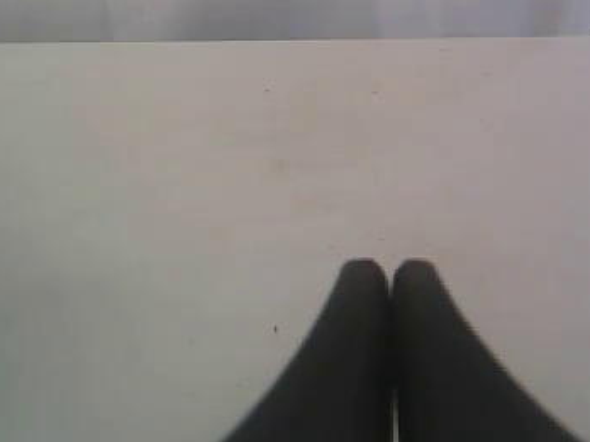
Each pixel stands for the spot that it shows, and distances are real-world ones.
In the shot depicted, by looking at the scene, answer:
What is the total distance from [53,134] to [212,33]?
248 mm

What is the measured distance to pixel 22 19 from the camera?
80.4cm

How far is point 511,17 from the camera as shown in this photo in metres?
0.793

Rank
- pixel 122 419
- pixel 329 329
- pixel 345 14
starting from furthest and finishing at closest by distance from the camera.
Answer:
1. pixel 345 14
2. pixel 122 419
3. pixel 329 329

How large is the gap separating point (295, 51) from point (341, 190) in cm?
23.6

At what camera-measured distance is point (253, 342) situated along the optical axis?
1.360ft

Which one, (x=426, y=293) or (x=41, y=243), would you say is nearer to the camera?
(x=426, y=293)

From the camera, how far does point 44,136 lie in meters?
0.605

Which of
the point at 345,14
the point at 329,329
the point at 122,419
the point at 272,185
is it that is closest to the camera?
the point at 329,329

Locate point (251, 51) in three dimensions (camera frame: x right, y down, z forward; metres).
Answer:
(-0.038, -0.148, 0.726)

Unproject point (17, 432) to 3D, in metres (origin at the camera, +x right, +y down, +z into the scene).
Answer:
(-0.115, 0.087, 0.379)

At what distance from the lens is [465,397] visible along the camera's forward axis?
0.083 meters

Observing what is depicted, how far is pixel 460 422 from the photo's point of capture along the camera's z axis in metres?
0.078

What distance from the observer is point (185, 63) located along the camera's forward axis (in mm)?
709

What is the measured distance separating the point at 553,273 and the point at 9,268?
0.294m

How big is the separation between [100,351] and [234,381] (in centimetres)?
7.0

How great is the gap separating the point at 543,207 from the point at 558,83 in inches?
7.43

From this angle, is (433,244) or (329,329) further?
(433,244)

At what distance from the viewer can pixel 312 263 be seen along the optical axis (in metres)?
0.465

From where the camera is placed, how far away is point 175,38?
2.655ft

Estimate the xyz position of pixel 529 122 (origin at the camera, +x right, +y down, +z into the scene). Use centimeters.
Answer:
(17.0, -7.1, 59.2)

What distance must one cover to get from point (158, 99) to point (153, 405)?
318mm
